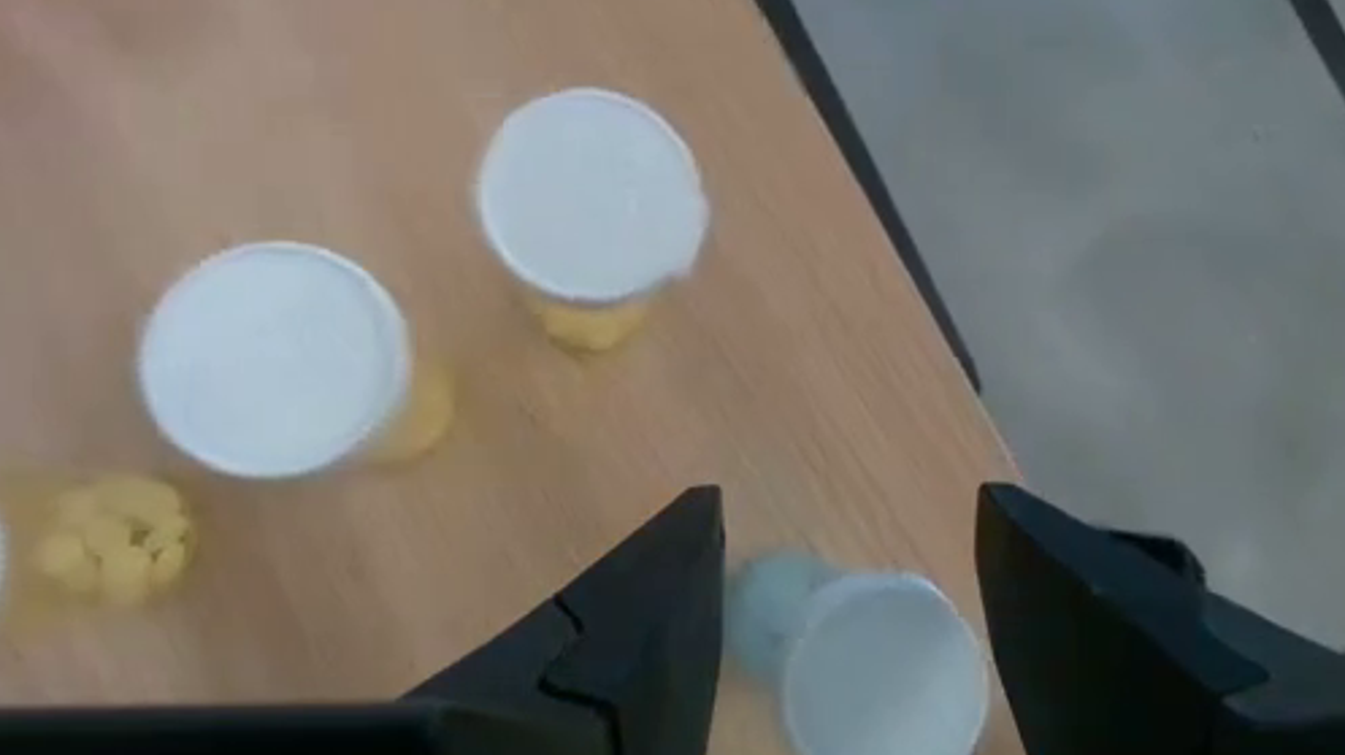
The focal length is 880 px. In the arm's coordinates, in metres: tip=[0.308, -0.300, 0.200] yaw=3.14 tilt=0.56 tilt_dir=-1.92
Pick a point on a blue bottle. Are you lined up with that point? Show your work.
Blue bottle: pixel (872, 683)
Where the gripper would land: (773, 518)
Error right in the image ≈ 0.000 m
Error up in the image ≈ -0.020 m
Image right, in the arm's axes = (cos(yaw), sin(yaw)) = (cos(3.14), sin(3.14)) = (-1.000, 0.002)
Image up, in the arm's axes = (-sin(yaw), cos(yaw)) = (-0.002, -1.000)
Move = error right · image right + error up · image up = 0.000 · (-1.000, 0.002) + (-0.020) · (-0.002, -1.000) = (0.000, 0.020) m
Target = tip + move = (0.308, -0.300) + (0.000, 0.020) = (0.308, -0.280) m
Distance to move = √(0.000² + 0.020²) = 0.02000 m
Lined up (within 0.02 m)? 0.02000 ≥ 0.02, so no
